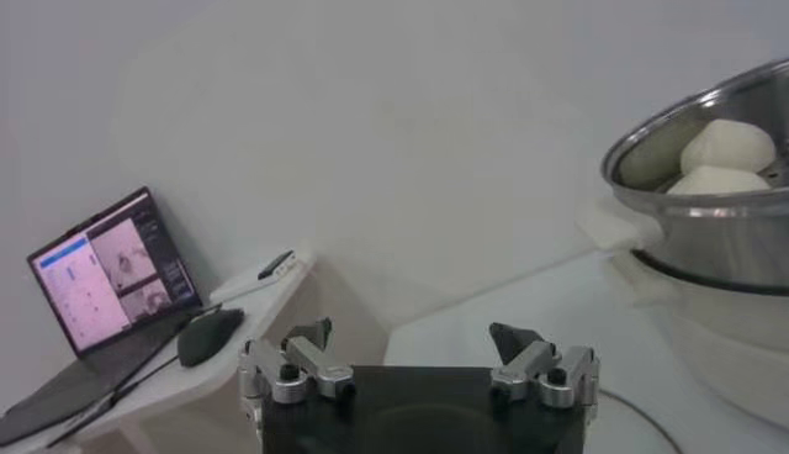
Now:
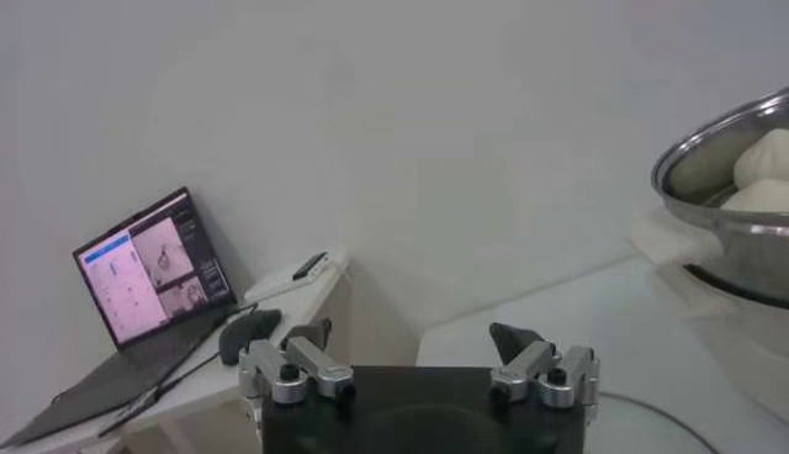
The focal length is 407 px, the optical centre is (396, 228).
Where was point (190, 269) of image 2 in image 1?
[153, 271]
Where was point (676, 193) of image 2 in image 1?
[625, 182]
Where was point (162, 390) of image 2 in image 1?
[118, 395]
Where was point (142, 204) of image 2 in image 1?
[102, 204]
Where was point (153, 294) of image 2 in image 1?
[114, 298]
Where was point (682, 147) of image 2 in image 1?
[631, 138]
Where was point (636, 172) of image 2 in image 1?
[595, 165]
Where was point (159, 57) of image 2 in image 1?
[115, 52]
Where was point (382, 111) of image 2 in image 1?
[346, 107]
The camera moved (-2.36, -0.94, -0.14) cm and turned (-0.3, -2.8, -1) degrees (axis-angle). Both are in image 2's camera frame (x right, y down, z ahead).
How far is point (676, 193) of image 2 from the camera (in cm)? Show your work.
In image 1: (625, 182)
Lens distortion: small
With the camera's turn undone = (625, 182) rotated by (0.3, 2.8, 1) degrees = (653, 183)
Disparity in x = 653 - 676 = -23 px
Pixels from centre = 653 - 396 = 257 px
Depth = (focal length * move right - pixels from centre * move ahead) / disparity = (407 * (-2.36) - 257 * (-0.14)) / (-23) = (-960.52 - (-35.98)) / (-23) = -924.54 / (-23) = 40.2 cm
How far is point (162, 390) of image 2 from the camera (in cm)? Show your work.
In image 1: (118, 395)
Lens distortion: small
With the camera's turn undone = (118, 395) rotated by (0.3, 2.8, 1) degrees = (144, 383)
Disparity in x = 144 - 162 = -18 px
Pixels from centre = 144 - 396 = -252 px
Depth = (focal length * move right - pixels from centre * move ahead) / disparity = (407 * (-2.36) - (-252) * (-0.14)) / (-18) = (-960.52 - 35.28) / (-18) = -995.8 / (-18) = 55.3 cm
